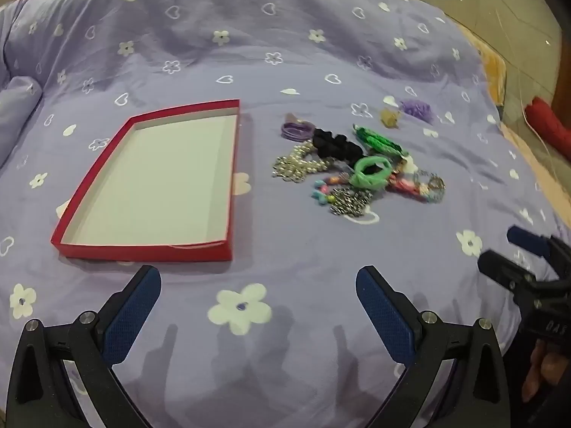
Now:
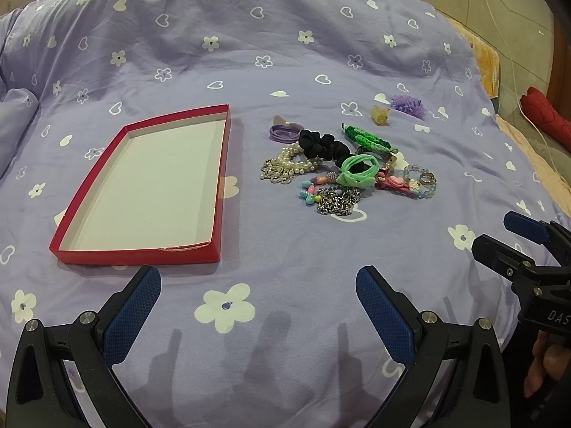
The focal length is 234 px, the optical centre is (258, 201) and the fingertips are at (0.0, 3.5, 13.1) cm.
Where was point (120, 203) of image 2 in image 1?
[126, 196]
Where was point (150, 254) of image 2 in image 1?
[160, 251]
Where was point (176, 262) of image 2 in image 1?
[187, 260]
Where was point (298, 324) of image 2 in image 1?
[313, 326]
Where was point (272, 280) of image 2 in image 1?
[287, 281]
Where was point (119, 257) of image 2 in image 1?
[124, 253]
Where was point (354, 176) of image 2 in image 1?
[367, 177]
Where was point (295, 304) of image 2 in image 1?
[311, 305]
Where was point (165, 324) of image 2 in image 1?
[177, 325]
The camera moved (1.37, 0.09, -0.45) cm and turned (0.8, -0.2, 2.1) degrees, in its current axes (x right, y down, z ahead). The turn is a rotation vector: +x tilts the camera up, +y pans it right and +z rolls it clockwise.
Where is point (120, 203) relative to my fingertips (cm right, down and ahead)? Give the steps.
Match in image 1: (126, 196)
Lens distortion: too large to triangulate
Estimated depth ≈ 26.8 cm
Right of the camera ≈ -18.1 cm
Down from the camera ≈ 0.2 cm
Offset = (right, down, depth) - fingertips = (-18.1, 0.2, 26.8) - (0.0, 3.5, 13.1) = (-18.1, -3.3, 13.7) cm
Between the fingers? no
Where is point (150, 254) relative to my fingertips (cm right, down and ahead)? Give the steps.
Match in image 1: (160, 251)
Lens distortion: too large to triangulate
Estimated depth ≈ 18.4 cm
Right of the camera ≈ -9.3 cm
Down from the camera ≈ 4.6 cm
Offset = (right, down, depth) - fingertips = (-9.3, 4.6, 18.4) - (0.0, 3.5, 13.1) = (-9.3, 1.1, 5.3) cm
Between the fingers? no
